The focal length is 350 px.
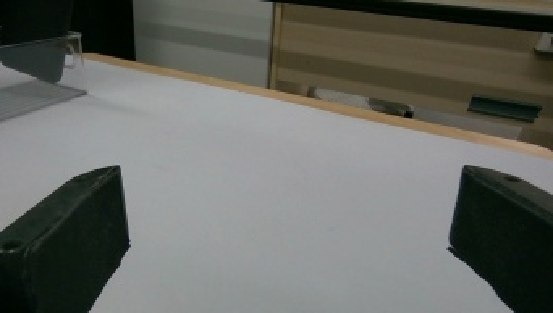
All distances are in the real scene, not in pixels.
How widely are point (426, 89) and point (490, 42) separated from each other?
10.05 inches

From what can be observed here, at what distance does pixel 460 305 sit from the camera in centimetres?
20.0

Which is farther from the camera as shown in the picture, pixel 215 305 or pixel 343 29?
pixel 343 29

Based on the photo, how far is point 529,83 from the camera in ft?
4.107

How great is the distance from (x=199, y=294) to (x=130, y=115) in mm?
265

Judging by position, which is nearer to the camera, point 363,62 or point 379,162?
point 379,162

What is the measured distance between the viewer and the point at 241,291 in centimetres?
19.4

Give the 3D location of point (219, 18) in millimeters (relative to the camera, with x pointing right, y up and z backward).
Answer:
(-255, 612, -1540)

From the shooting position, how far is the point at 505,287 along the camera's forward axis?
84 mm

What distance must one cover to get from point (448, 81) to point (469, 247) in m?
1.424

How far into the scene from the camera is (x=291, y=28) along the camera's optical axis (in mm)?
1480

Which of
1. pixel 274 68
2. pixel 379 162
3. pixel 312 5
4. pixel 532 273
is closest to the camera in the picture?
pixel 532 273

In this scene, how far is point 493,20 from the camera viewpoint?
3.085 ft

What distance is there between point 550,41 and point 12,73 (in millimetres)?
1440

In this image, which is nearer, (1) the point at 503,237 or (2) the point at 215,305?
(1) the point at 503,237

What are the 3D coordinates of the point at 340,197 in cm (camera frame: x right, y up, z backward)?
(5.0, -3.3, -28.3)

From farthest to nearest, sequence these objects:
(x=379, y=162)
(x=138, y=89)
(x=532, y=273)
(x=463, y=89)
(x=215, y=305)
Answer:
1. (x=463, y=89)
2. (x=138, y=89)
3. (x=379, y=162)
4. (x=215, y=305)
5. (x=532, y=273)

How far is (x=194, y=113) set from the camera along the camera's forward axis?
0.408 metres

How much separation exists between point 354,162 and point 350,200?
0.219ft

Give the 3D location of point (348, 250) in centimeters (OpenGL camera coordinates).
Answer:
(4.6, -6.1, -23.0)

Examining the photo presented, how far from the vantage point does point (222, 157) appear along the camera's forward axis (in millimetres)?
324

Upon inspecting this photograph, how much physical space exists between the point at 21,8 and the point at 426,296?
48.0cm

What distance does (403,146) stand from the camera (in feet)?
1.237
